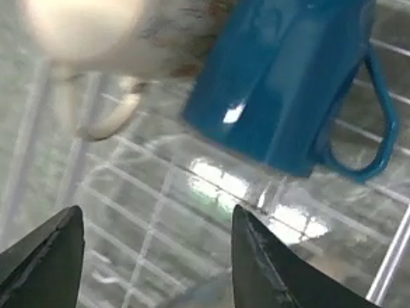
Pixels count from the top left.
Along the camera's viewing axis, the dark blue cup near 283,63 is 28.1 centimetres out.
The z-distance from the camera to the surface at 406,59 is 36.5 centimetres.
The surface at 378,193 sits 37.7 centimetres from the camera.
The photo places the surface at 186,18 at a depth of 31.4 centimetres.
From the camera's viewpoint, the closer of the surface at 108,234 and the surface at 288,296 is the surface at 288,296.
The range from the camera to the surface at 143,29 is 29.2 centimetres.
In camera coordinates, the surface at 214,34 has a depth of 34.4 centimetres.
